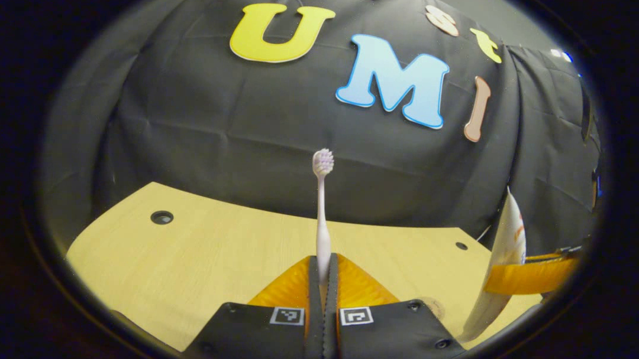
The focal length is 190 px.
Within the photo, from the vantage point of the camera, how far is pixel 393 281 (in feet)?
1.087

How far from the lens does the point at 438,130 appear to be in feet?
1.927

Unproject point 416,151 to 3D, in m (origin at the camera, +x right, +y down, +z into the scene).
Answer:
(0.347, -0.111, 0.605)

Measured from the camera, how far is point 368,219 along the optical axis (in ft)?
2.228

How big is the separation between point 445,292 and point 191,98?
3.034 ft

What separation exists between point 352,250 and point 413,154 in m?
0.427

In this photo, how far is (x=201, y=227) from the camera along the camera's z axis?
36.2 cm

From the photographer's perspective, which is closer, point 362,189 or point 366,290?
point 366,290

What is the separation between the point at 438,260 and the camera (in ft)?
1.382

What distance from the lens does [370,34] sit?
435mm

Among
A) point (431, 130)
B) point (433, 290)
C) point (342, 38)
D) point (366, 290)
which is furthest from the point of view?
point (431, 130)

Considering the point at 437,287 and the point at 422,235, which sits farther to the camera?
the point at 422,235

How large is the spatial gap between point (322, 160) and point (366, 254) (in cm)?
36.8

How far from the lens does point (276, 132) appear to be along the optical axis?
20.90 inches

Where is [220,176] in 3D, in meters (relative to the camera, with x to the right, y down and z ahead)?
(-0.321, -0.010, 0.558)

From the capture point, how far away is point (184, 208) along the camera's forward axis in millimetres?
405

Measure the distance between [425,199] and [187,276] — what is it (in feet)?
2.545

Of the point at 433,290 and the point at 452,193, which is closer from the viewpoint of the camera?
the point at 433,290

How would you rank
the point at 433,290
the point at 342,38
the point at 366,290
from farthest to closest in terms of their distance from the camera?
the point at 342,38 > the point at 433,290 > the point at 366,290

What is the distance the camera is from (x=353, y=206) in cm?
64.6

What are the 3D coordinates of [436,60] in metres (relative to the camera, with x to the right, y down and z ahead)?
(0.454, -0.516, 0.484)

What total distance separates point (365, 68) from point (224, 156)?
1.795 feet

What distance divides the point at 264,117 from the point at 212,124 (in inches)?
6.71
